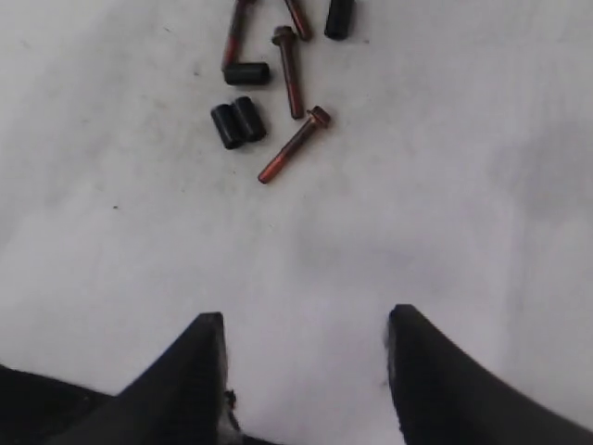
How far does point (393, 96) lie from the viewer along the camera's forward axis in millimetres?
318

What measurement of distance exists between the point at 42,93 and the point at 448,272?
370 mm

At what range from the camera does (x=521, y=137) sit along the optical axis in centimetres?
29.2

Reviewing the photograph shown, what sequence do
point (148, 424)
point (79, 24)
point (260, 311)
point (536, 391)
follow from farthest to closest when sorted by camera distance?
point (79, 24) > point (260, 311) > point (536, 391) > point (148, 424)

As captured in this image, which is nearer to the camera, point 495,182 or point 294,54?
point 495,182

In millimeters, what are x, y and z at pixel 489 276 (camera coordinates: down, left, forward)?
(47, -121, 293)

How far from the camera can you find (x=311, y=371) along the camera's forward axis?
32.4 centimetres

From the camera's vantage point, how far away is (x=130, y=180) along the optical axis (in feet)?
1.229

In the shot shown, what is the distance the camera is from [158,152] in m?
0.369

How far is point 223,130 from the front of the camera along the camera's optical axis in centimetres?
33.6

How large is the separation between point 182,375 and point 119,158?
327 millimetres

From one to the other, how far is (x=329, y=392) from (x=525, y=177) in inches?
7.66

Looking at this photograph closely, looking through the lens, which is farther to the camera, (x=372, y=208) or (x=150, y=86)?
(x=150, y=86)

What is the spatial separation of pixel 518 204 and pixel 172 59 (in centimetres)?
27.9

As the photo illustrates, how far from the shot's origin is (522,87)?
29.3cm

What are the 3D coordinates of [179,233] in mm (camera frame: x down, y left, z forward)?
(24, 95, 360)

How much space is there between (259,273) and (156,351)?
107 millimetres

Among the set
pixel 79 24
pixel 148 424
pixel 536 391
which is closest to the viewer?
pixel 148 424

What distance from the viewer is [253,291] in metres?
0.340

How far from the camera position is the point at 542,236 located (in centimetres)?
28.5

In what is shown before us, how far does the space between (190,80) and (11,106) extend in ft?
0.593

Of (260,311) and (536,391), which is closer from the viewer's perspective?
(536,391)

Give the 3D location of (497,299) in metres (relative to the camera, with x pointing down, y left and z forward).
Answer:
(0.062, -0.125, 0.291)
